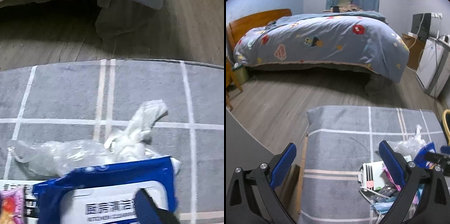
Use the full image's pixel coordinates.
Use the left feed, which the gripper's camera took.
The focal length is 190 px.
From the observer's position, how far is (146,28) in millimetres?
718

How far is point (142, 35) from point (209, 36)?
0.31 m

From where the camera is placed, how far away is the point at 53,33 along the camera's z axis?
71.6 cm

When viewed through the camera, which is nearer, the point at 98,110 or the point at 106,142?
the point at 106,142

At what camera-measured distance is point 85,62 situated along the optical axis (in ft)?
1.01

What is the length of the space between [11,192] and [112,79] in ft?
0.69

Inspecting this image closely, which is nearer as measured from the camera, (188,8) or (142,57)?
(142,57)

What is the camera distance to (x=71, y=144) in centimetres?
19.4

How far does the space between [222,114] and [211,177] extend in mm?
98

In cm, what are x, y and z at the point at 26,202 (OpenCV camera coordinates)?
(-8.3, 9.0, 16.3)

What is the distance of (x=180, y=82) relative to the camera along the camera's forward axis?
288 millimetres

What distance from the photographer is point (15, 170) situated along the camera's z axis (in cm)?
22.5

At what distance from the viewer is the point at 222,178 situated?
0.710 ft

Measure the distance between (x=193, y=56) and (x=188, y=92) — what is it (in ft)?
1.47

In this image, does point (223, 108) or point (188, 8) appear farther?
point (188, 8)

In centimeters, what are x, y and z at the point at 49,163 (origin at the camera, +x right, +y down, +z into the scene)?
(-6.5, 5.3, 19.1)

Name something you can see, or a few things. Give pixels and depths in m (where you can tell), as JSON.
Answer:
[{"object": "clear plastic bag", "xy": [60, 154]}, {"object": "grey checked rug", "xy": [70, 94], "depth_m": 0.280}, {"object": "blue-and-white wipes pack", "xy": [101, 219], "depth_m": 0.139}, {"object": "white crumpled tissue", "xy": [142, 122], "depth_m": 0.245}]

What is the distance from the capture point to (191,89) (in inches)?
11.09
